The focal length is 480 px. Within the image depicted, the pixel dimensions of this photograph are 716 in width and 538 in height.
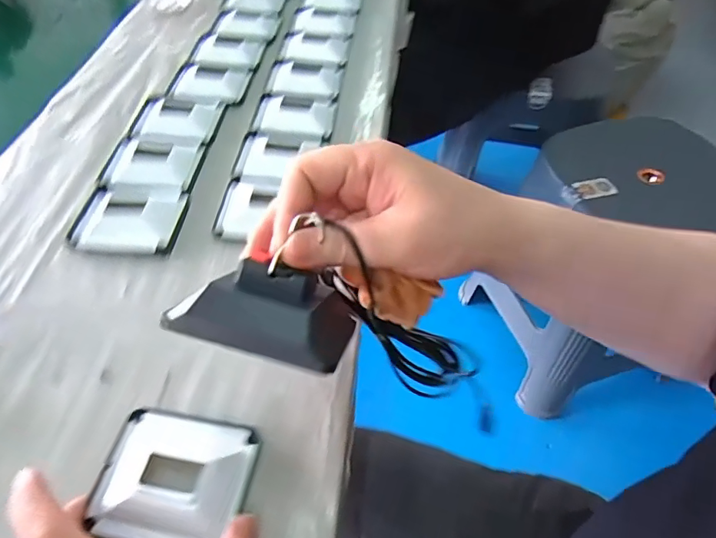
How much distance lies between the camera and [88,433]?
283mm

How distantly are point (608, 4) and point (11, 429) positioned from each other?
202.3 centimetres

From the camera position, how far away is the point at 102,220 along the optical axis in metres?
0.371

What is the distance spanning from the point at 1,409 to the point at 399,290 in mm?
252

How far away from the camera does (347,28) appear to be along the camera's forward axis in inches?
23.48

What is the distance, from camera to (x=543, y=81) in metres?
1.050

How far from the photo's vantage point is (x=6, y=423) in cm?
28.6

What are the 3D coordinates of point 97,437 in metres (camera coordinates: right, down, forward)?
(-0.151, 0.098, 0.280)

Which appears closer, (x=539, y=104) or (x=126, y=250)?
(x=126, y=250)

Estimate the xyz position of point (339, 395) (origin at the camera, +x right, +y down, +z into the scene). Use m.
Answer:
(-0.012, 0.081, 0.311)

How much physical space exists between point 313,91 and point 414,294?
342 millimetres

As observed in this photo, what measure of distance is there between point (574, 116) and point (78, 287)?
1.077 meters

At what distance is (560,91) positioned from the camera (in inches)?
41.78

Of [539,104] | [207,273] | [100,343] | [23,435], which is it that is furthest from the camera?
[539,104]

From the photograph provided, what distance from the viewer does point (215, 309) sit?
20.0cm

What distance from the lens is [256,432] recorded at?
28.4 centimetres

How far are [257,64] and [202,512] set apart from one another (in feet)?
1.496

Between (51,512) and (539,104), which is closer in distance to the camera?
(51,512)

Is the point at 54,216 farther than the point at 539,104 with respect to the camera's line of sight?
No

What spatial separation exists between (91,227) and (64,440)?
16.2cm

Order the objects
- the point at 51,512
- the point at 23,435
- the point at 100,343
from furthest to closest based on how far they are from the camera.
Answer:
1. the point at 100,343
2. the point at 23,435
3. the point at 51,512

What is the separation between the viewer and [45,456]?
274 mm

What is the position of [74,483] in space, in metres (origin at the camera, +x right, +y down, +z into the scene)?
(-0.154, 0.116, 0.262)
